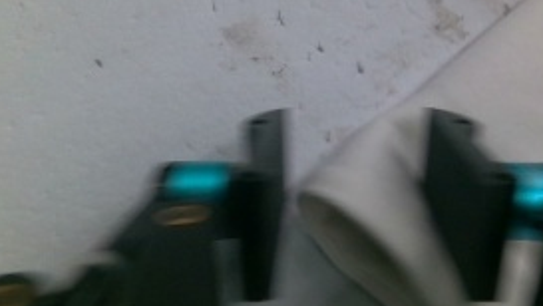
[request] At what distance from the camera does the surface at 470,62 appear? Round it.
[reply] 14 cm
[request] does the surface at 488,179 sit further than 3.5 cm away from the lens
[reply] yep
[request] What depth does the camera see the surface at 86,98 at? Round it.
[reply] 12 cm
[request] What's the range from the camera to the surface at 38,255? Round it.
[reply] 10 cm
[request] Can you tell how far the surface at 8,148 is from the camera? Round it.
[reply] 11 cm
